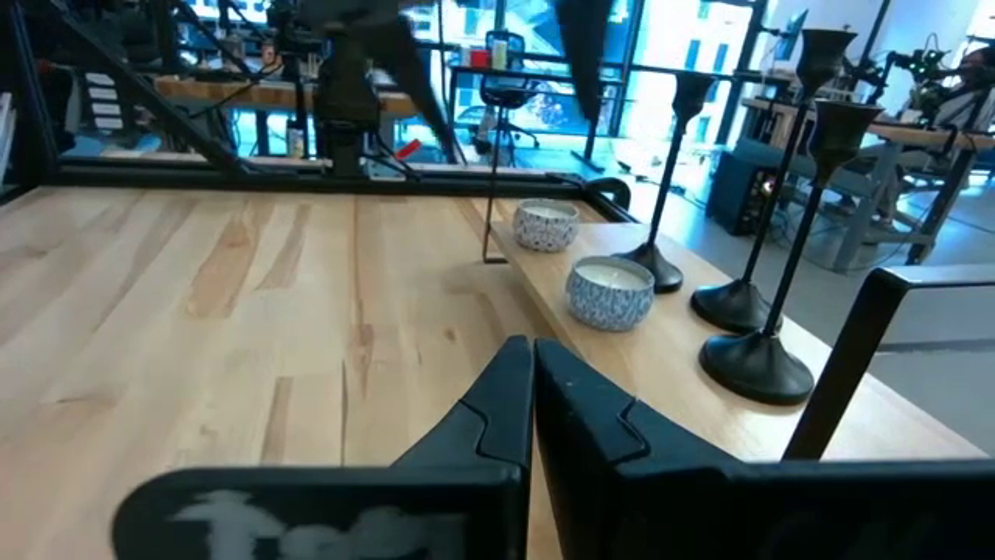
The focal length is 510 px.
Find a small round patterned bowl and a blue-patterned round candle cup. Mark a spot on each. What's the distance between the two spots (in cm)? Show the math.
Small round patterned bowl: at (548, 218), depth ≈ 46.1 cm
Blue-patterned round candle cup: at (610, 282), depth ≈ 36.7 cm
Offset across the image ≈ 6.8 cm
Depth offset = 46.1 − 36.7 = 9.4 cm
Distance = √(offset across the image² + depth offset²) = √(6.8² + 9.4²) = 11.6 cm
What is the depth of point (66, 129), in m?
0.659
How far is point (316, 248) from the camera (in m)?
0.540
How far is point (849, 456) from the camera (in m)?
0.267
